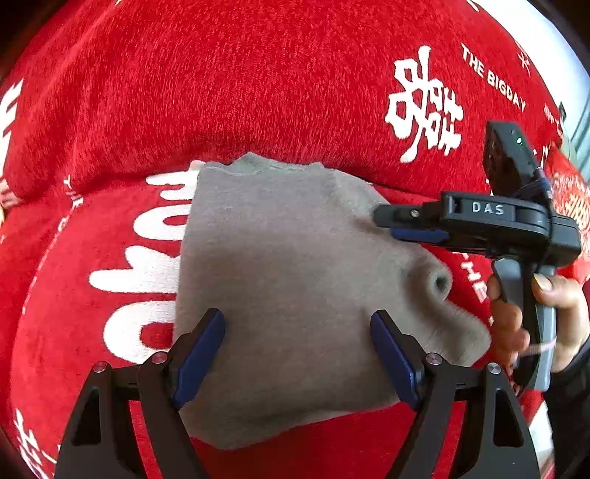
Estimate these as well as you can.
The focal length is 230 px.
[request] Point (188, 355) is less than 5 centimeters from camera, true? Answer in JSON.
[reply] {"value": false}
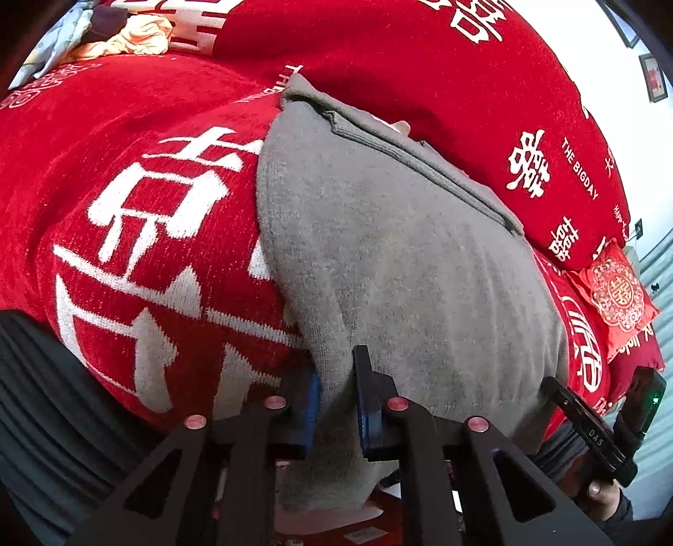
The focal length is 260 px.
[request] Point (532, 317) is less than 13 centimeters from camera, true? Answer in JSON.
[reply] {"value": false}
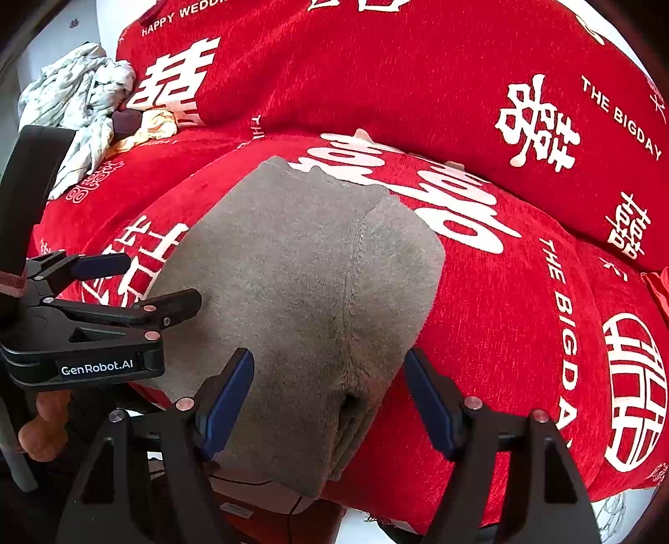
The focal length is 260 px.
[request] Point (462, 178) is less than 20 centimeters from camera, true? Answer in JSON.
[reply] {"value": false}
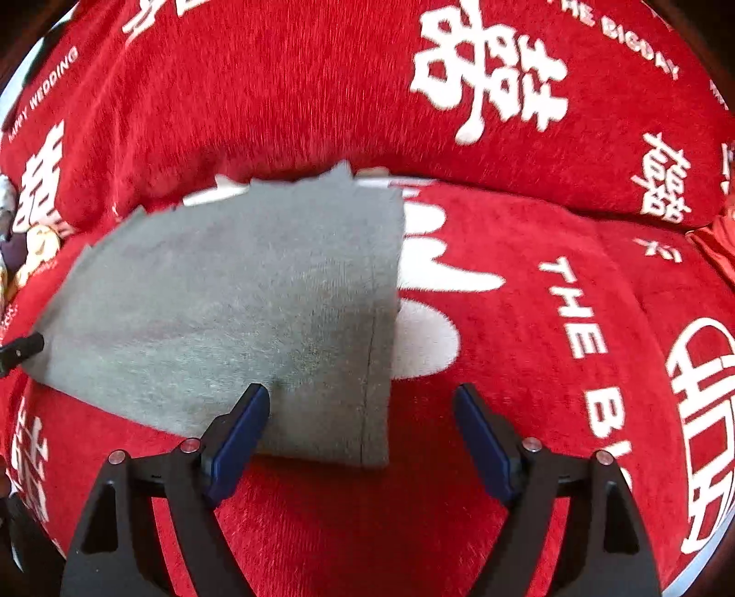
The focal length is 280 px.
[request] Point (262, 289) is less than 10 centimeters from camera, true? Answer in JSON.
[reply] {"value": false}
